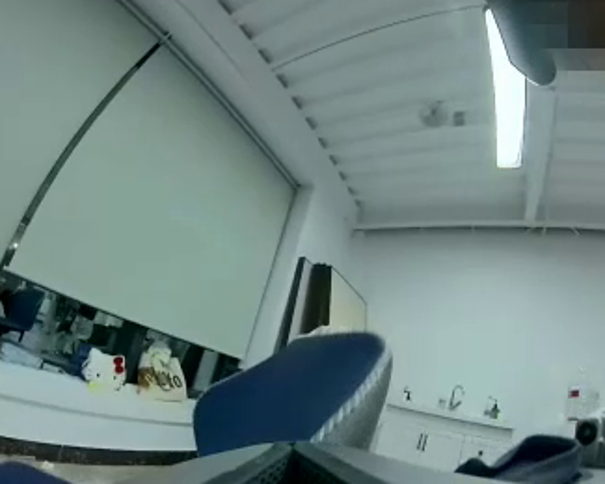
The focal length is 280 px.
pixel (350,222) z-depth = 11.5 ft.
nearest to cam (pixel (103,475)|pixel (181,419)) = Pixel (103,475).
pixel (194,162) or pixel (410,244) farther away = Pixel (410,244).
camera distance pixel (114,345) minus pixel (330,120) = -3.7 ft.
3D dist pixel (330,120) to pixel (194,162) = 4.3 ft.
